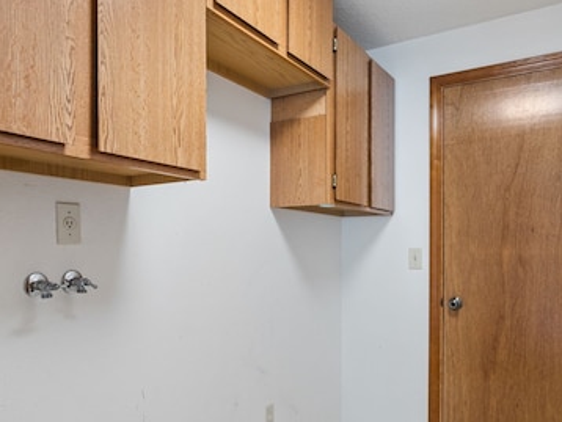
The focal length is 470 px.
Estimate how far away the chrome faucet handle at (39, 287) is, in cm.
118.4
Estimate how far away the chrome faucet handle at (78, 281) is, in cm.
125.7
